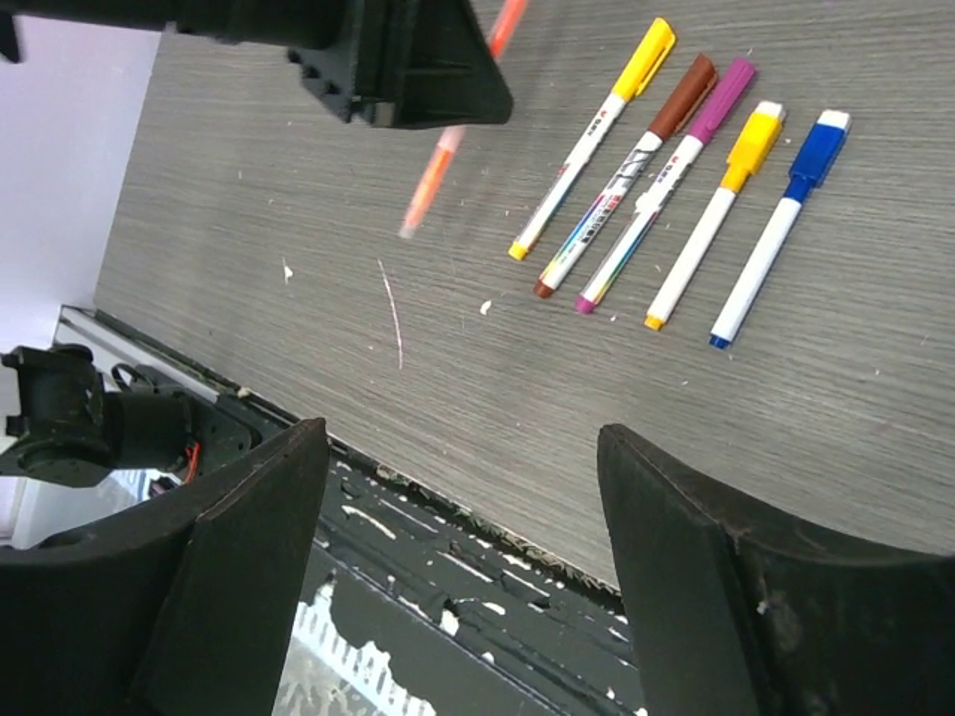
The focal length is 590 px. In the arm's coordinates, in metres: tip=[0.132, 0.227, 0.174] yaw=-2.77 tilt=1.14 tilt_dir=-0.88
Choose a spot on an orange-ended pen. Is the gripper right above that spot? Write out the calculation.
Orange-ended pen: at (439, 157)
Where the gripper would land: (659, 448)
Offset right in the picture ≈ -0.102 m
Offset up in the picture ≈ 0.164 m
Picture right, in the arm's axes = (cos(yaw), sin(yaw)) = (cos(-2.77), sin(-2.77)) = (-0.932, -0.363)
Picture up, in the arm's axes = (-sin(yaw), cos(yaw)) = (0.363, -0.932)
Move = offset right * picture right + offset up * picture up = -0.102 * (-0.932, -0.363) + 0.164 * (0.363, -0.932) = (0.155, -0.116) m
New position = tip + move = (0.132, 0.227) + (0.155, -0.116) = (0.287, 0.111) m
Distance to move = sqrt(0.155^2 + (-0.116)^2) = 0.194 m
Lined up (within 0.02 m)? 0.194 >= 0.02, so no
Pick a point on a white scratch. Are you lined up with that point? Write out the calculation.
White scratch: at (379, 260)
Where the gripper would land: (659, 448)
Offset right in the picture ≈ -0.182 m
Offset up in the picture ≈ 0.131 m
Picture right, in the arm's axes = (cos(yaw), sin(yaw)) = (cos(-2.77), sin(-2.77)) = (-0.932, -0.363)
Picture up, in the arm's axes = (-sin(yaw), cos(yaw)) = (0.363, -0.932)
Move = offset right * picture right + offset up * picture up = -0.182 * (-0.932, -0.363) + 0.131 * (0.363, -0.932) = (0.217, -0.056) m
New position = tip + move = (0.132, 0.227) + (0.217, -0.056) = (0.349, 0.171) m
Distance to move = sqrt(0.217^2 + (-0.056)^2) = 0.224 m
Lined up (within 0.02 m)? 0.224 >= 0.02, so no
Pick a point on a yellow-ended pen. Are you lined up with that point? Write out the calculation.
Yellow-ended pen: at (764, 126)
Where the gripper would land: (659, 448)
Offset right in the picture ≈ 0.060 m
Offset up in the picture ≈ 0.141 m
Picture right, in the arm's axes = (cos(yaw), sin(yaw)) = (cos(-2.77), sin(-2.77)) = (-0.932, -0.363)
Picture up, in the arm's axes = (-sin(yaw), cos(yaw)) = (0.363, -0.932)
Move = offset right * picture right + offset up * picture up = 0.060 * (-0.932, -0.363) + 0.141 * (0.363, -0.932) = (-0.005, -0.153) m
New position = tip + move = (0.132, 0.227) + (-0.005, -0.153) = (0.127, 0.074) m
Distance to move = sqrt((-0.005)^2 + (-0.153)^2) = 0.153 m
Lined up (within 0.02 m)? 0.153 >= 0.02, so no
